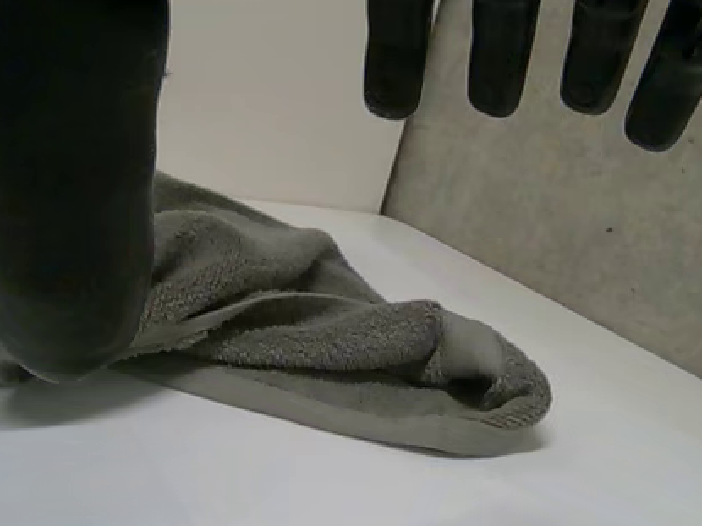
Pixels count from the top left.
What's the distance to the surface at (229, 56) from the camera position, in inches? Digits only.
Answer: 30.3
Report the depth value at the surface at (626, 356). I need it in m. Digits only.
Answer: 0.632
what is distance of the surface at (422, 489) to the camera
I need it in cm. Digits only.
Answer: 31.0
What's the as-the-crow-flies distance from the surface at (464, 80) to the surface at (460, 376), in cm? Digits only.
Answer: 61.8
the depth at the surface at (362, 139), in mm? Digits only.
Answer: 925
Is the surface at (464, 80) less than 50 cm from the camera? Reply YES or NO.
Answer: NO
